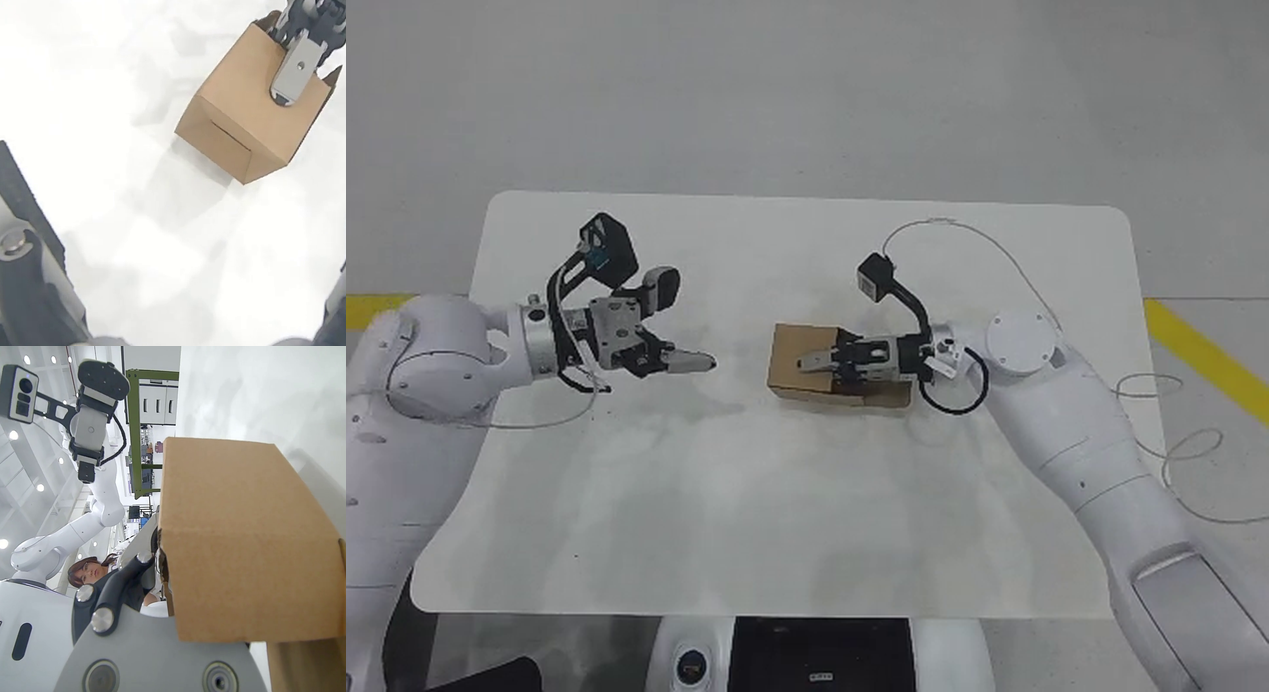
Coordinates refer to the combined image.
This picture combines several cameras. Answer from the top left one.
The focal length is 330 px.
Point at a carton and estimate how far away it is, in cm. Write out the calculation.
Location: (238, 112)
Edge pixels: (217, 65), (306, 133)
Apparent size = √((306 − 217)² + (133 − 65)²) = 112 px
Real size ≈ 8.3 cm
Depth = focal length × real size ÷ apparent size = 330 × 8.3 ÷ 112 = 24.5 cm
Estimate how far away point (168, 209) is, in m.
0.29
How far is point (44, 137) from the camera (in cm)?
27.4
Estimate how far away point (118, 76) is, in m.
0.32
